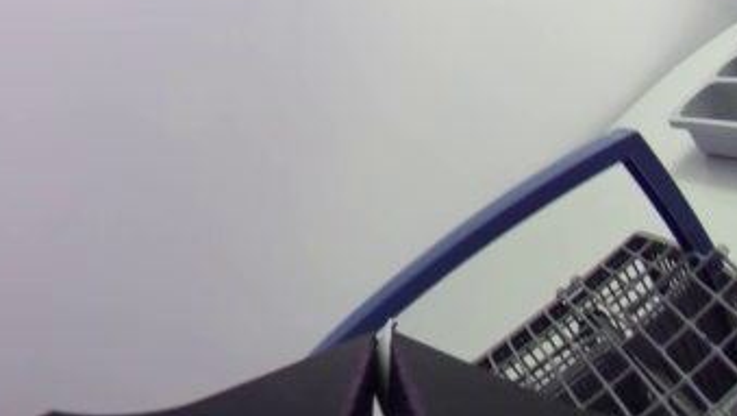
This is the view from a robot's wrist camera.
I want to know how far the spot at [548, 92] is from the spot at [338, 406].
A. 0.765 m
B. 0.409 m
A
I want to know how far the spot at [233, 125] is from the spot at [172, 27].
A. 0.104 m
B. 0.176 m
B
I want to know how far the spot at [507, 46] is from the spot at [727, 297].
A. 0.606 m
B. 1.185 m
A
